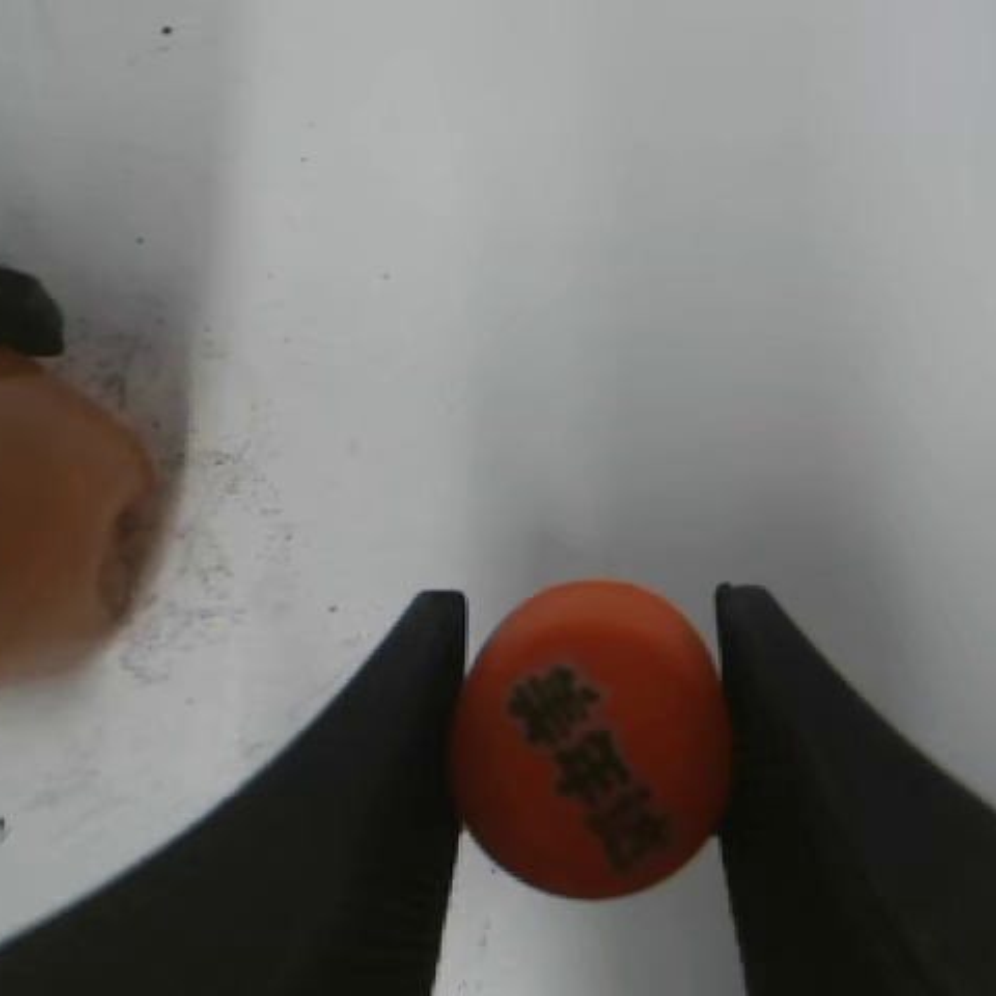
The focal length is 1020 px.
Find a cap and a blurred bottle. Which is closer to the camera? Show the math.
Cap: pixel (594, 735), depth ≈ 9.8 cm
Blurred bottle: pixel (19, 521), depth ≈ 14.4 cm
Compare the depths: 9.8 < 14.4
Answer: cap
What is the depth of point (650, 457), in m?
0.180
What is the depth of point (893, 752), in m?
0.084
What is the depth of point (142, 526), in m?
0.181
